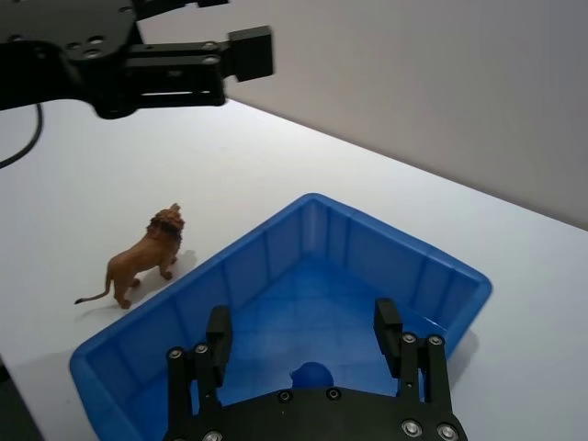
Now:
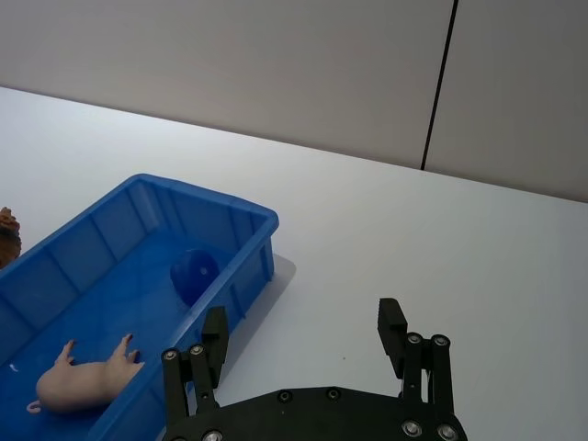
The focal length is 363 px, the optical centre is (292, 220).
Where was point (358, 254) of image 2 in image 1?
[559, 342]
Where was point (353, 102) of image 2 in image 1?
[557, 150]
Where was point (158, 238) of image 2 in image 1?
[313, 263]
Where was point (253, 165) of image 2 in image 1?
[413, 198]
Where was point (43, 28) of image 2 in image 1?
[214, 19]
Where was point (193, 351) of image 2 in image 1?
on the gripper
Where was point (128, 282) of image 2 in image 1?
[282, 309]
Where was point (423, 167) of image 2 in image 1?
out of view
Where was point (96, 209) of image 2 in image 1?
[272, 225]
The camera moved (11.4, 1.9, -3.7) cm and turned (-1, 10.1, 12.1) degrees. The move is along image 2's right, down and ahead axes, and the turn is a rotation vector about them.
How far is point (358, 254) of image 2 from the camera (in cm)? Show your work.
Match in image 1: (559, 342)
Lens distortion: small
Without the rotation = (559, 342) rotated by (1, -10.1, -12.1) degrees = (486, 277)
Disparity in x = 486 − 358 = 128 px
Pixels from centre = 486 − 292 = 194 px
Depth = (focal length × move right − pixels from centre × move ahead) / disparity = (363 × 11.4 − 194 × (-3.7)) / 128 = (4138.2 − (-717.8)) / 128 = 4856 / 128 = 37.9 cm
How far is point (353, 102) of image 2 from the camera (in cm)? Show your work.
Match in image 1: (557, 150)
Lens distortion: small
Without the rotation = (557, 150) rotated by (1, -10.1, -12.1) degrees = (452, 108)
Disparity in x = 452 − 353 = 99 px
Pixels from centre = 452 − 292 = 160 px
Depth = (focal length × move right − pixels from centre × move ahead) / disparity = (363 × 11.4 − 160 × (-3.7)) / 99 = (4138.2 − (-592)) / 99 = 4730.2 / 99 = 47.8 cm
